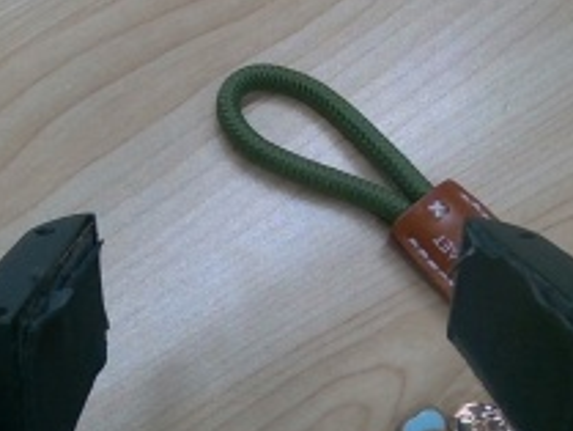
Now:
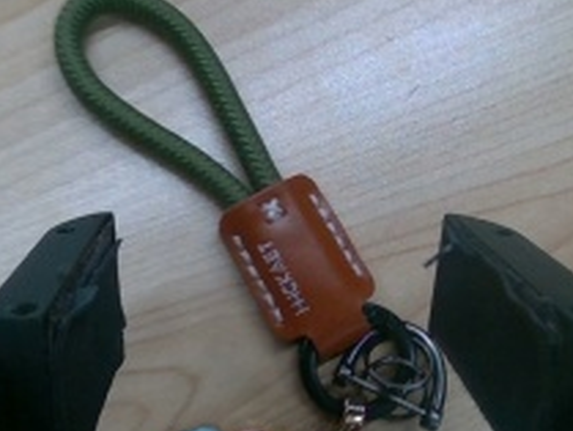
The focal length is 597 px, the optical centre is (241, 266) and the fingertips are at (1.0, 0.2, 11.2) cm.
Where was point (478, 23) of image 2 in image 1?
[539, 47]
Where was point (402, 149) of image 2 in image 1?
[512, 151]
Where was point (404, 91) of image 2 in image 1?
[499, 107]
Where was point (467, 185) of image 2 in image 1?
out of view
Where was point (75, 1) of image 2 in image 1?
[229, 82]
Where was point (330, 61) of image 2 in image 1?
[434, 96]
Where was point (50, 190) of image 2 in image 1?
[237, 237]
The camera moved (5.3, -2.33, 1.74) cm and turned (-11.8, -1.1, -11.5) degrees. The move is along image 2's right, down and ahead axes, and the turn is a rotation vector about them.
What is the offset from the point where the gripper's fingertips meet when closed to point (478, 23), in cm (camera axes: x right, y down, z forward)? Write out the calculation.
In image 1: (539, 47)
Lens distortion: small
Without the rotation = (539, 47) rotated by (11.8, 1.1, 11.5) degrees = (637, -33)
Parallax in x = 637 - 478 = 159 px
Pixels from centre = 637 - 241 = 396 px
Depth = (focal length · move right - pixels from centre · move ahead) / parallax = (597 · 5.3 - 396 · 1.74) / 159 = (3164.1 - 689.04) / 159 = 2475.06 / 159 = 15.6 cm
Right of the camera = (x - centre x) · depth / focal length = (478 - 241) · 15.6 / 597 = 6.2 cm
Down from the camera = (y - centre y) · depth / focal length = (23 - 266) · 15.6 / 597 = -6.3 cm
From the fingertips = (right, down, depth) - fingertips = (6.2, -6.3, 15.6) - (1.0, 0.2, 11.2) = (5.2, -6.5, 4.4) cm
Between the fingers? no
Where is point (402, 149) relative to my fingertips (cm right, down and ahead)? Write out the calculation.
In image 1: (512, 151)
Lens distortion: small
Without the rotation = (512, 151) rotated by (11.8, 1.1, 11.5) degrees = (573, 79)
Parallax in x = 573 - 402 = 171 px
Pixels from centre = 573 - 241 = 332 px
Depth = (focal length · move right - pixels from centre · move ahead) / parallax = (597 · 5.3 - 332 · 1.74) / 171 = (3164.1 - 577.68) / 171 = 2586.42 / 171 = 15.1 cm
Right of the camera = (x - centre x) · depth / focal length = (402 - 241) · 15.1 / 597 = 4.1 cm
Down from the camera = (y - centre y) · depth / focal length = (149 - 266) · 15.1 / 597 = -3.0 cm
From the fingertips = (right, down, depth) - fingertips = (4.1, -3.0, 15.1) - (1.0, 0.2, 11.2) = (3.1, -3.2, 3.9) cm
Between the fingers? no
